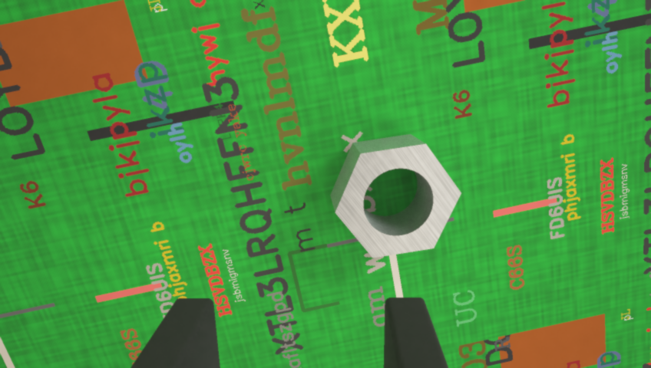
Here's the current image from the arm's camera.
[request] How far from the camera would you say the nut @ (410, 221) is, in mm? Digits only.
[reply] 164
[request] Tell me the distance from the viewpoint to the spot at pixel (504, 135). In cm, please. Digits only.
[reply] 17.0
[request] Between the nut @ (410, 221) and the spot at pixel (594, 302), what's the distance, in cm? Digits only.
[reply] 9.9
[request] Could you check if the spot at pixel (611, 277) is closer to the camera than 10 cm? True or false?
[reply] false
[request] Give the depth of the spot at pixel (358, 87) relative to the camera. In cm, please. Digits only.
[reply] 16.1
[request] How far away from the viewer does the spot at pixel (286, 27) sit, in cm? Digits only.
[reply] 15.4
